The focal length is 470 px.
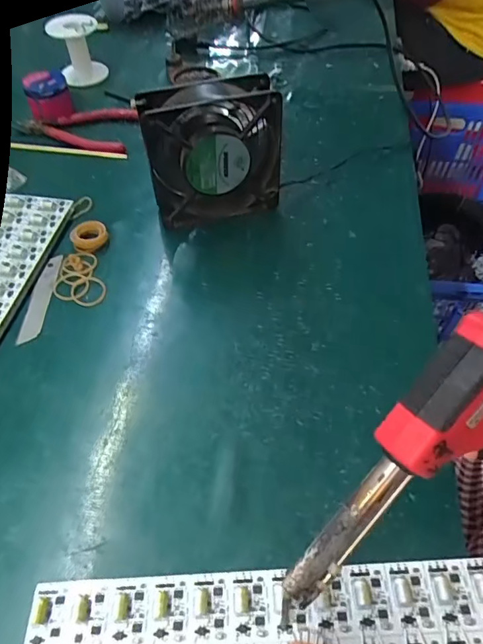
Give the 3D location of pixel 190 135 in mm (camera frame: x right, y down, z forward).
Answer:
(-44, -159, 400)

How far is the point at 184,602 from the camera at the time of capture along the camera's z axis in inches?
10.48

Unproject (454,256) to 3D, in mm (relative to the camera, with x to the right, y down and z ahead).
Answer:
(577, -176, 1274)

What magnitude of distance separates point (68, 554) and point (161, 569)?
0.058 metres

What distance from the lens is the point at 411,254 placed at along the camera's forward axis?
0.451 metres

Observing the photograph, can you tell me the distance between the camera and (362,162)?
513mm

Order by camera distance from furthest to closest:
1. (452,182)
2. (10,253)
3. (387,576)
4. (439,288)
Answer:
1. (452,182)
2. (439,288)
3. (10,253)
4. (387,576)

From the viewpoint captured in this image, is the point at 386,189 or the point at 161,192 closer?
the point at 161,192

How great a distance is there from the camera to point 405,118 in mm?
594

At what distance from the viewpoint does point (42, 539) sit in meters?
0.292

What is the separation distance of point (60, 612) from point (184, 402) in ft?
0.476

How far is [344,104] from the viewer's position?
608mm

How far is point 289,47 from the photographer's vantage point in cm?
68.9

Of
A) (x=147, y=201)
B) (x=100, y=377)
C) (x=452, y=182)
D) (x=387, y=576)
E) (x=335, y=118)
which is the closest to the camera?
(x=387, y=576)

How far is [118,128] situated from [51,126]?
80 millimetres

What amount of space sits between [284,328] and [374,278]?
10.0cm

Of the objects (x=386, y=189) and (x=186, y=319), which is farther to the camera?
(x=386, y=189)

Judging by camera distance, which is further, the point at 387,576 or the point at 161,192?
the point at 161,192

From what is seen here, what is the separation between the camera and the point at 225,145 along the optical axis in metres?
0.413

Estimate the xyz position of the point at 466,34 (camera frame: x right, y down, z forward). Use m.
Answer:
(0.500, -0.641, 1.049)

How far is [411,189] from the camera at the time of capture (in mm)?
503

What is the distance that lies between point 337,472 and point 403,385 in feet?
0.281

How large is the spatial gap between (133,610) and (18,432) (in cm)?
14.7
